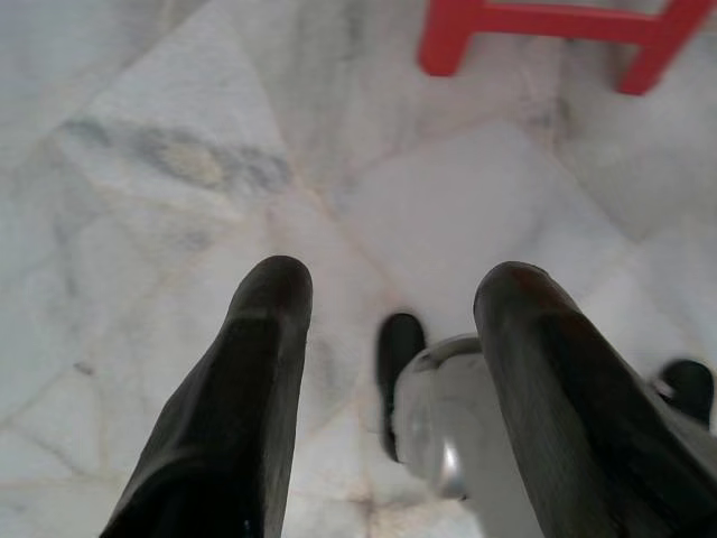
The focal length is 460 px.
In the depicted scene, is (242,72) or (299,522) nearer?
(299,522)

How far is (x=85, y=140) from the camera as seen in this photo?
714 mm

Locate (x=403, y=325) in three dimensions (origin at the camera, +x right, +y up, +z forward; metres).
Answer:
(0.056, -0.078, 0.620)

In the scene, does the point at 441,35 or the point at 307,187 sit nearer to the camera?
the point at 441,35

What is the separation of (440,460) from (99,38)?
2.803ft

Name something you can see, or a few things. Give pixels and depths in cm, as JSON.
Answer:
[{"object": "marble floor", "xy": [169, 168], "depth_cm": 68.9}]

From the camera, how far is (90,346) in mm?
675

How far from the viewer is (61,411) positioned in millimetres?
670

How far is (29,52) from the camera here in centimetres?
78.0

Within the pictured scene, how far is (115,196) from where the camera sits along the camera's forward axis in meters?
0.693

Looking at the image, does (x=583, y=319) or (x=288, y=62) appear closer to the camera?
(x=583, y=319)

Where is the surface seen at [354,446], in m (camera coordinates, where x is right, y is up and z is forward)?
(-0.012, -0.247, 0.628)

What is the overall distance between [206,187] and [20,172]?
1.041ft

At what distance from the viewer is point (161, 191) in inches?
26.99

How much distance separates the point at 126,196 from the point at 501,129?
1.873ft

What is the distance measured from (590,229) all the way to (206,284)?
21.83 inches

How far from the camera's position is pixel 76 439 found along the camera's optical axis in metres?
0.664

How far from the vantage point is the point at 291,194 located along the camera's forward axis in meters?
0.666
